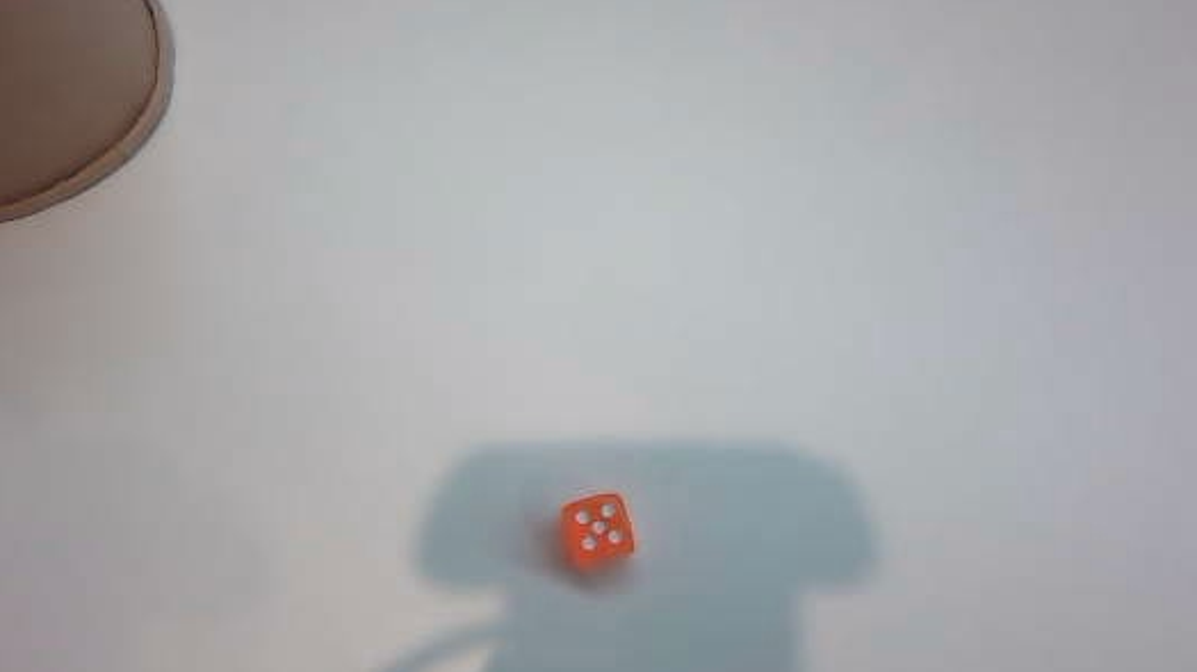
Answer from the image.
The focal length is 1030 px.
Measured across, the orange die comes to 0.5 inches.
